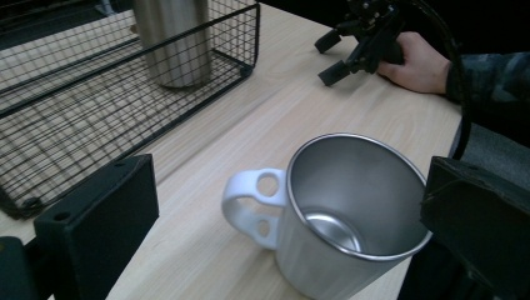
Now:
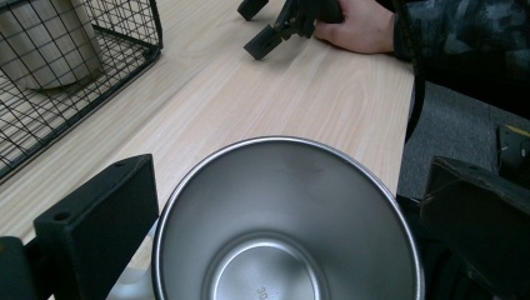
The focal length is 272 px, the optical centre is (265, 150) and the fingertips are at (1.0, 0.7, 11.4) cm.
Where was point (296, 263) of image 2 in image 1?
[344, 234]
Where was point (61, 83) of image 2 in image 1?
[187, 84]
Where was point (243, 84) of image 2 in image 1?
[314, 103]
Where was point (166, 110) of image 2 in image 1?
[255, 114]
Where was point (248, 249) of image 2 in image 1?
[311, 219]
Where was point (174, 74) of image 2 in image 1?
[261, 88]
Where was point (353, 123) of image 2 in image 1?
[401, 145]
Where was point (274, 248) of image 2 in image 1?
[329, 221]
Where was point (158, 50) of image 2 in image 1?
[251, 69]
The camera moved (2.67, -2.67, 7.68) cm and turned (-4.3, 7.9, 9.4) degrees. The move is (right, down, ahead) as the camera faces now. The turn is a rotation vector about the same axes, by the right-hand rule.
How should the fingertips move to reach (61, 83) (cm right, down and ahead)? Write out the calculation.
In image 1: (187, 84)
Lens distortion: small
Without the rotation = (187, 84) rotated by (4.3, -7.9, -9.4) degrees = (130, 76)
Shift in x = 130 - 61 = 69 px
Pixels from centre = 130 - 265 = -135 px
Depth = (focal length * move right - pixels from centre * move ahead) / shift = (272 * 2.67 - (-135) * 7.68) / 69 = (726.24 - (-1036.8)) / 69 = 1763.04 / 69 = 25.6 cm
Right of the camera = (x - centre x) * depth / focal length = (61 - 265) * 25.6 / 272 = -19.2 cm
Down from the camera = (y - centre y) * depth / focal length = (83 - 150) * 25.6 / 272 = -6.3 cm
Offset = (right, down, depth) - fingertips = (-19.2, -6.3, 25.6) - (1.0, 0.7, 11.4) = (-20.2, -7.0, 14.2) cm
Between the fingers? no
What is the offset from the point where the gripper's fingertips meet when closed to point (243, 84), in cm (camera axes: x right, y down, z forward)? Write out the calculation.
In image 1: (314, 103)
Lens distortion: small
Without the rotation = (314, 103) rotated by (4.3, -7.9, -9.4) degrees = (267, 78)
Shift in x = 267 - 243 = 24 px
Pixels from centre = 267 - 265 = 2 px
Depth = (focal length * move right - pixels from centre * move ahead) / shift = (272 * 2.67 - 2 * 7.68) / 24 = (726.24 - 15.36) / 24 = 710.88 / 24 = 29.6 cm
Right of the camera = (x - centre x) * depth / focal length = (243 - 265) * 29.6 / 272 = -2.4 cm
Down from the camera = (y - centre y) * depth / focal length = (84 - 150) * 29.6 / 272 = -7.2 cm
Offset = (right, down, depth) - fingertips = (-2.4, -7.2, 29.6) - (1.0, 0.7, 11.4) = (-3.4, -7.9, 18.2) cm
Between the fingers? no
